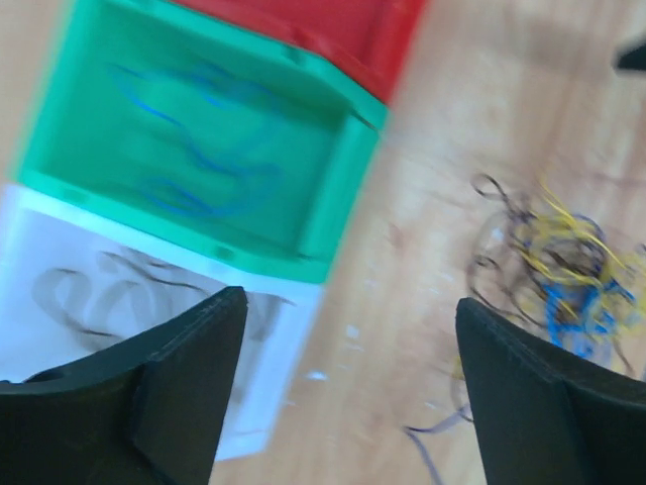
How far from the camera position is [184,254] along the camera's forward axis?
23.5 centimetres

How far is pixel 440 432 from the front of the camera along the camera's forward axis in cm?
31.1

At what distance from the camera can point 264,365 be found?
0.274 m

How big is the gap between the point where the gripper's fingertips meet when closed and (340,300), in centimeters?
16.3

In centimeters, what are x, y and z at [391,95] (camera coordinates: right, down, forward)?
(4.7, -10.1, 29.9)

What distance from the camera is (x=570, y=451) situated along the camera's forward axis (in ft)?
0.221

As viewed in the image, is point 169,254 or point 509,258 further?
point 509,258

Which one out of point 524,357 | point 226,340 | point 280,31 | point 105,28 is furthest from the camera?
point 105,28

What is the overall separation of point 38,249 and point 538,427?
0.970ft

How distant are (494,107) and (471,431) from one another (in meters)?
0.232

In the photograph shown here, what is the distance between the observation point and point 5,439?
0.176 ft

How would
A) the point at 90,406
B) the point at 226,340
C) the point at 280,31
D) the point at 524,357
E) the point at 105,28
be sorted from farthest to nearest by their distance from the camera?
the point at 105,28 > the point at 280,31 > the point at 226,340 > the point at 524,357 > the point at 90,406

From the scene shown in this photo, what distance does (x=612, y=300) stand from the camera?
11.64 inches

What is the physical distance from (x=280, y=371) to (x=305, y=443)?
0.074m

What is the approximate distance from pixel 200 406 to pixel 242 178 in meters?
0.217

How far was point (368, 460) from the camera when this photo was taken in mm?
316

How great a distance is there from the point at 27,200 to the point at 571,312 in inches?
13.65

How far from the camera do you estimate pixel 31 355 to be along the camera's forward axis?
0.951ft

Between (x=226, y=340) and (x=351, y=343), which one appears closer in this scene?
(x=226, y=340)

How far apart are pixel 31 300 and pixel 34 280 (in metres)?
0.015

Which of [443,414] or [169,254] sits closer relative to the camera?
[169,254]

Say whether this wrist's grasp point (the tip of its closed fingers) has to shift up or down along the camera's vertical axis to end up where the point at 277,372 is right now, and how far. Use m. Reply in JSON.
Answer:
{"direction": "down", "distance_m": 0.063}

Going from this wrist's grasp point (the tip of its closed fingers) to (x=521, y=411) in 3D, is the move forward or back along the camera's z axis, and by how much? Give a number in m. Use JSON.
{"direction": "back", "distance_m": 0.061}

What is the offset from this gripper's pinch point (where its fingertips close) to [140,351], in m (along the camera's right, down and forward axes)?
(-0.047, 0.003, -0.056)

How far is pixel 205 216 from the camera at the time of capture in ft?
1.013

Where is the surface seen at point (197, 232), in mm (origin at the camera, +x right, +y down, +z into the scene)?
(-65, -5, 234)

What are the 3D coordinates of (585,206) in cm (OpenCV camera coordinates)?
(18.5, -2.5, 29.3)
